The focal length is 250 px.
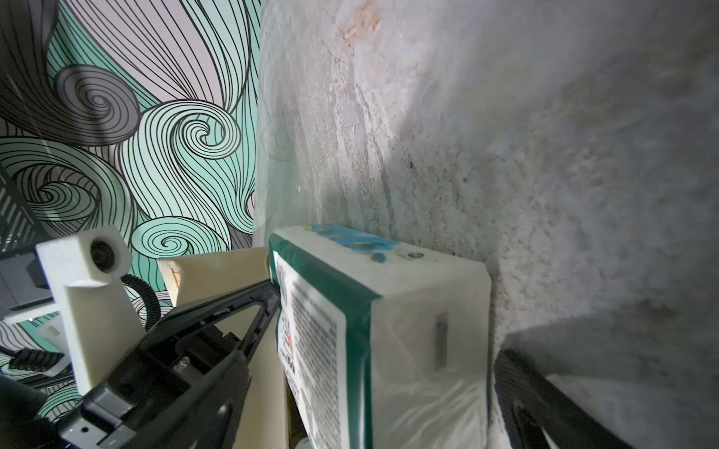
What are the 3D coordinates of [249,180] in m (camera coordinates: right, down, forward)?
(-0.279, -0.094, 0.603)

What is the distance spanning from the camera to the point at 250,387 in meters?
0.239

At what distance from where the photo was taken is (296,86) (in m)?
0.267

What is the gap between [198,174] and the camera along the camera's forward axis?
54.7 centimetres

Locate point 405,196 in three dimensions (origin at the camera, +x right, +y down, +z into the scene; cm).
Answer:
(2.1, -1.3, 13.5)

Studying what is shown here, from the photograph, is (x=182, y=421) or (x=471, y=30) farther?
(x=471, y=30)

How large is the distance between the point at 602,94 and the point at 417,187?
7.3 cm

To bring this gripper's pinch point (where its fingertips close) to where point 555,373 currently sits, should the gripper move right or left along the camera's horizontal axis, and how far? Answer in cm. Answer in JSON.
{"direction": "right", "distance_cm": 6.0}

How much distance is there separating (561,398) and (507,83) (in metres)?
0.094

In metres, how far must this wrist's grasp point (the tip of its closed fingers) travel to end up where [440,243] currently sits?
0.058

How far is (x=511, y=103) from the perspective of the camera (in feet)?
0.288

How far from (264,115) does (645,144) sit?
0.442 metres

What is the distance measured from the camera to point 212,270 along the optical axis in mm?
304

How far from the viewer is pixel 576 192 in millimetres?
74

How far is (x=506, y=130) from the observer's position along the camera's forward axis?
0.089m

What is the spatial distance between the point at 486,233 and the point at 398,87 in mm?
86

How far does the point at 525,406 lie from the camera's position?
8.1 cm

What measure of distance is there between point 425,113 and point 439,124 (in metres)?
0.010

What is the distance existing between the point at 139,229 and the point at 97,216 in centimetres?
7.3

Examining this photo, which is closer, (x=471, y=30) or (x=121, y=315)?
(x=471, y=30)

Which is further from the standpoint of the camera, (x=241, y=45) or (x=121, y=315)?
(x=241, y=45)

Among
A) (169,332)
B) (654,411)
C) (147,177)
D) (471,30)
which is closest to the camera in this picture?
(654,411)

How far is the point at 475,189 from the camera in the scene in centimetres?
10.1

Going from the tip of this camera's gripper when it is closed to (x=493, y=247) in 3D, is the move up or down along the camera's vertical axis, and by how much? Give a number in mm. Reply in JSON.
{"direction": "up", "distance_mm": 42}

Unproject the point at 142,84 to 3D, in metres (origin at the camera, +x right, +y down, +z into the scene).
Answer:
(-0.364, -0.209, 0.410)

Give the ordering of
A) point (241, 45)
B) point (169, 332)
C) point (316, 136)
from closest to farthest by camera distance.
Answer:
point (169, 332) → point (316, 136) → point (241, 45)

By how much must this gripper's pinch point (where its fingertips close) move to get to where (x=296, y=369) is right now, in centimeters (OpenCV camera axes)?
(-3.7, 2.0, 3.5)
